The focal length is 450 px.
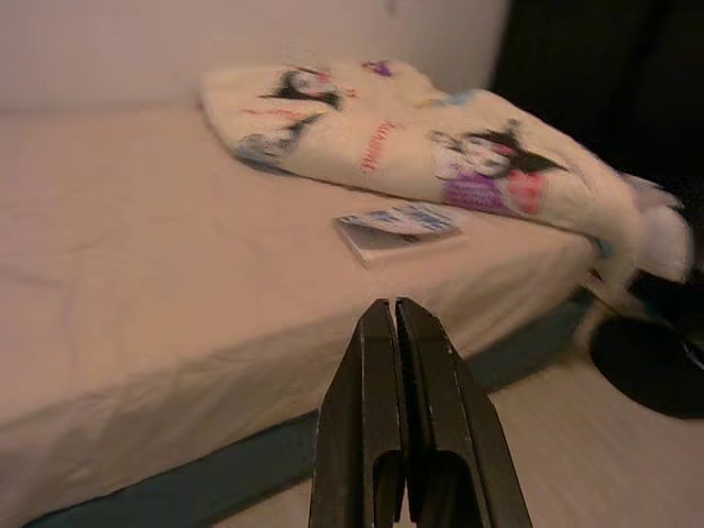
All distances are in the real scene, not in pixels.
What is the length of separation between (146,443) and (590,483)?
836 mm

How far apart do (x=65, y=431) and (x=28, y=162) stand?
612mm

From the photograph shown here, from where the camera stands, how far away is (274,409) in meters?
0.64

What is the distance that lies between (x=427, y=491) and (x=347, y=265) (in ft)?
2.06

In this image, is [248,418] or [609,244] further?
[609,244]

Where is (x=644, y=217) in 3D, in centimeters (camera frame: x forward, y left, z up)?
(81.6, -53.2, 7.9)

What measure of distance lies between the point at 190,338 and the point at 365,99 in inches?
30.82

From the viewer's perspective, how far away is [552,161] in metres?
0.84

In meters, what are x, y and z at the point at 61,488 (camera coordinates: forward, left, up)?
(0.515, 0.341, -0.266)

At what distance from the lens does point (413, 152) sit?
33.46 inches

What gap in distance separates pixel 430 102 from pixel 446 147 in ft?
0.98

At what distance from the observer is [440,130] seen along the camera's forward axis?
89.7 cm

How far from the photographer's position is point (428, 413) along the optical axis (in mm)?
73

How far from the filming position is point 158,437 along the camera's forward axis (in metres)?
0.55

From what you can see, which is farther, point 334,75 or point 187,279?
point 334,75

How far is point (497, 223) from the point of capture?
2.717 feet

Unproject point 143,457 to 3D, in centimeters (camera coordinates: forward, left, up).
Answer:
(55.1, 26.2, -24.5)

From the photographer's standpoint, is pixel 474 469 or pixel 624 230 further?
pixel 624 230

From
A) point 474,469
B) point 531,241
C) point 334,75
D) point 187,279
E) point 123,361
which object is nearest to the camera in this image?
point 474,469

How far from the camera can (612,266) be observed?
870mm

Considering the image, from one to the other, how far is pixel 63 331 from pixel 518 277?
687mm

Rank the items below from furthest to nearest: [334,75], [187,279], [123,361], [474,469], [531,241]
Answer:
[334,75] > [531,241] > [187,279] > [123,361] > [474,469]

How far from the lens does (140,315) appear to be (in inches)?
22.91
